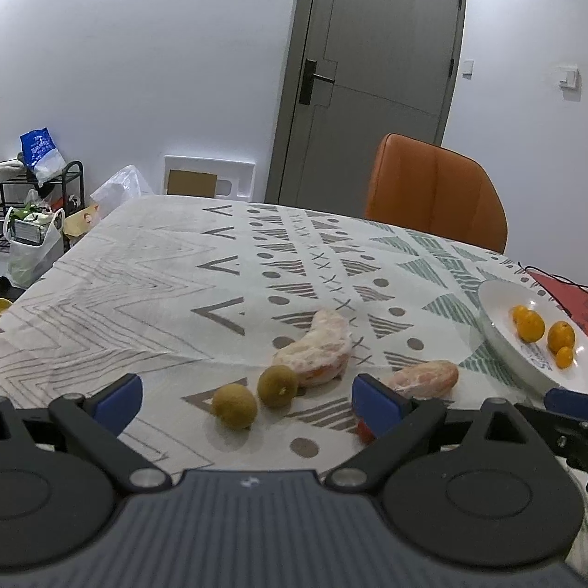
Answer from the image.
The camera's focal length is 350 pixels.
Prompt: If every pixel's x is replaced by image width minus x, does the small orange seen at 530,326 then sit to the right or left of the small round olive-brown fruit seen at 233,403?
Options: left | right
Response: left

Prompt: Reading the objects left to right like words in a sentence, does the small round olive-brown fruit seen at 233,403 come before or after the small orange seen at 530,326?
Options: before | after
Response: before

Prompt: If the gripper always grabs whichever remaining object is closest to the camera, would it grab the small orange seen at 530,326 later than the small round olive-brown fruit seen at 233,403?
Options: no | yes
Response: yes

